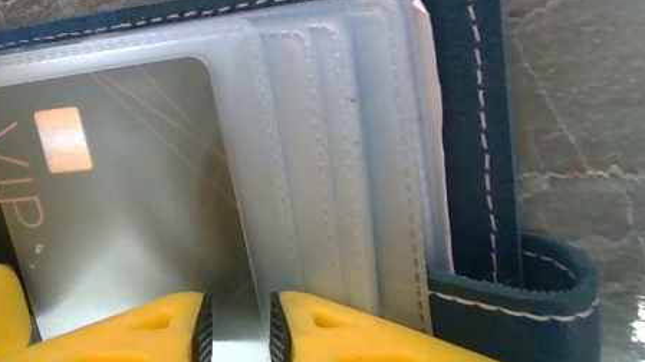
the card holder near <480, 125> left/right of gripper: Right.
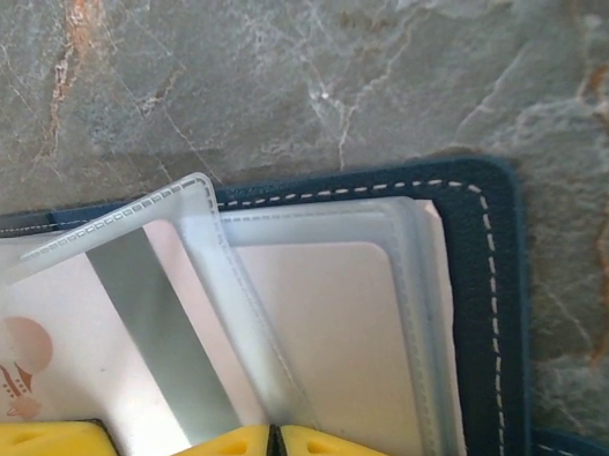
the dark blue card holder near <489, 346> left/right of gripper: Right.
